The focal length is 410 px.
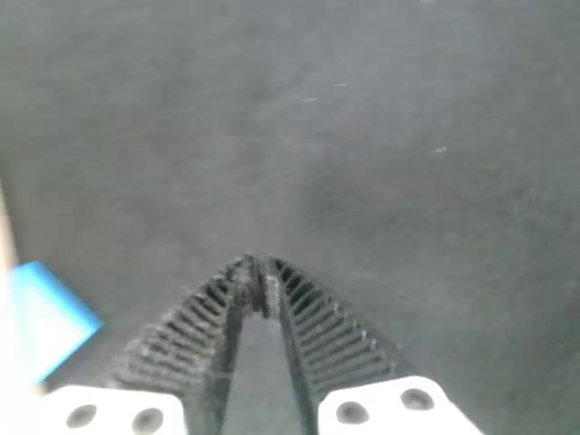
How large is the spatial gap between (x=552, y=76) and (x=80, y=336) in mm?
187

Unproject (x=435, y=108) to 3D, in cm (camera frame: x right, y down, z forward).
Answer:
(5.2, -3.6, 14.2)

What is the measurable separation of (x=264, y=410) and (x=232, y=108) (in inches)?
4.49

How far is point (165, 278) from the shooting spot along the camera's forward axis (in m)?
0.151

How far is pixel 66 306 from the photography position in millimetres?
148

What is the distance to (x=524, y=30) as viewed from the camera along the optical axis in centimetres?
13.7

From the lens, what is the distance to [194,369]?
0.083m

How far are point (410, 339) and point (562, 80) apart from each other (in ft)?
0.344

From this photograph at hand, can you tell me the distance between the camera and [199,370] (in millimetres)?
83

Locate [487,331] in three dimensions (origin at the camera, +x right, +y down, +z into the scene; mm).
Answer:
(75, 44, 154)

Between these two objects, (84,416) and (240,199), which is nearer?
(84,416)

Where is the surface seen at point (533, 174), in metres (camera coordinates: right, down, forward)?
(0.087, -0.013, 0.145)

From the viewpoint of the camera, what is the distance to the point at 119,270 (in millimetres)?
151

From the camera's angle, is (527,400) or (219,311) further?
(527,400)

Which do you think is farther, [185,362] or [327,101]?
[327,101]

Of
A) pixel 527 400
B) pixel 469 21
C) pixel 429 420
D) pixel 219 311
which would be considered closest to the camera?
pixel 429 420

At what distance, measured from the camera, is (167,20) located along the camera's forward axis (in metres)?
0.138

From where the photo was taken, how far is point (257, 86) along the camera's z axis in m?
0.141

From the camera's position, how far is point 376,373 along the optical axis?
3.23 inches

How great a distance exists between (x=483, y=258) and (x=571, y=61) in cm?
7.3

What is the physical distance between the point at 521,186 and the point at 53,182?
165 mm

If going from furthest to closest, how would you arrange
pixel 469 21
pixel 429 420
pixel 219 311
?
pixel 469 21
pixel 219 311
pixel 429 420
